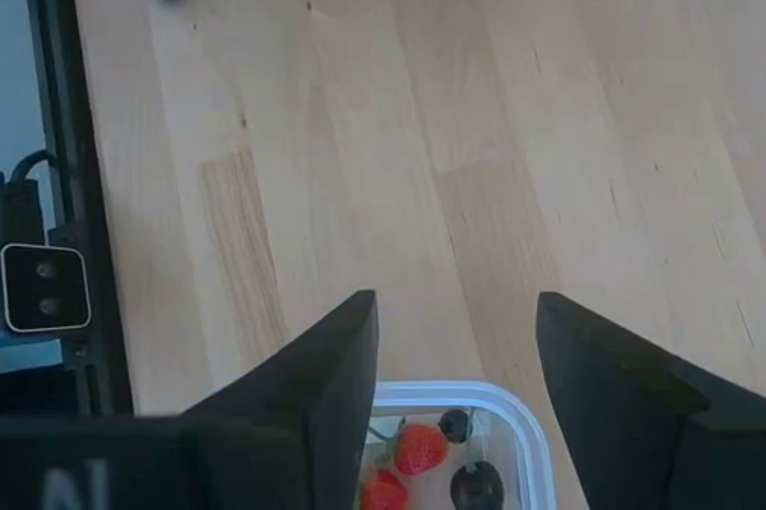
- What two moves in the plane perpendicular to the gripper's axis would put the TCP in line with the red strawberry at (422, 442)?
- 0.01 m to the left and 0.11 m down.
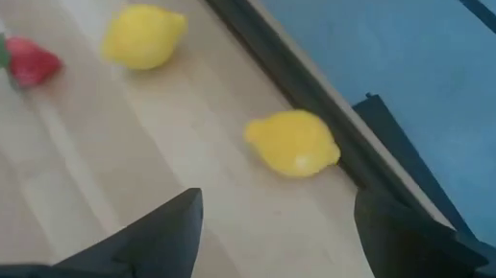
- What two moves in the plane perpendicular to the gripper's axis would put the TCP in line with the red strawberry?
- 0.17 m to the left and 0.04 m up.
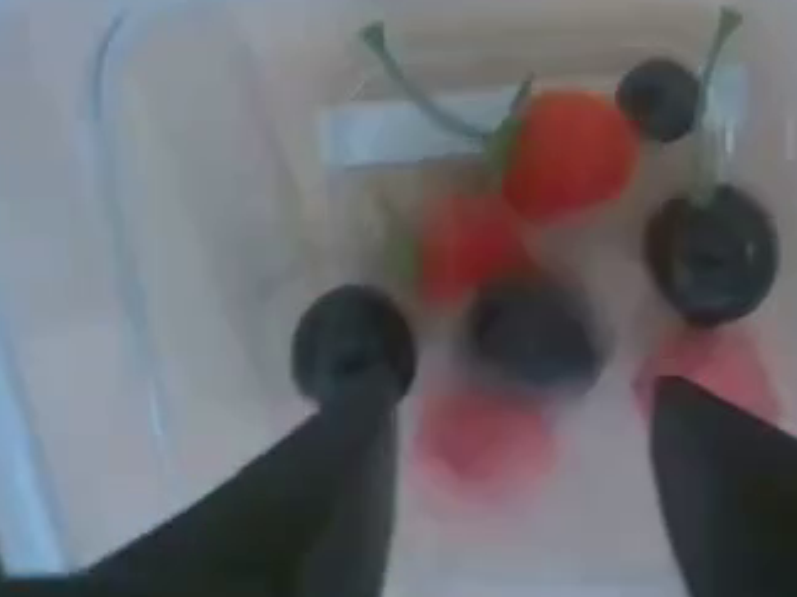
- What two moves in the plane perpendicular to the gripper's axis would put the TCP in line with the red strawberry at (574, 143)?
- 0.01 m to the right and 0.03 m up.
